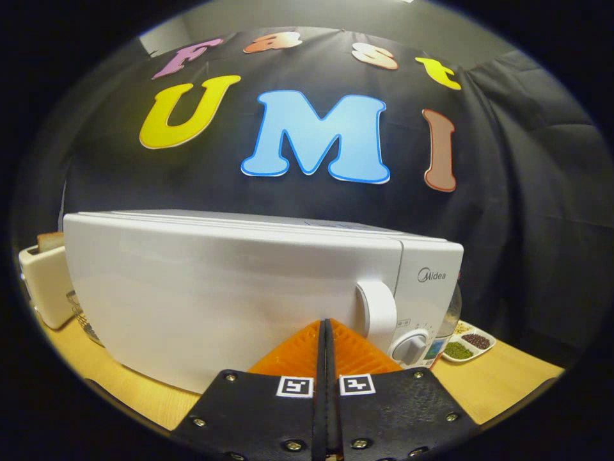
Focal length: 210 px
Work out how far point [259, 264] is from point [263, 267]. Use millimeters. About 3 millimeters.
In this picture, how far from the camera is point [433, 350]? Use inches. I'd say 6.9 inches.
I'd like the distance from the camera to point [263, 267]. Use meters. Estimated at 0.126 meters.
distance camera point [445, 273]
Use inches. The depth is 5.6 inches.
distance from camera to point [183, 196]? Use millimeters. Approximately 462 millimeters.
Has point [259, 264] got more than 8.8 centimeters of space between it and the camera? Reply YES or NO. YES
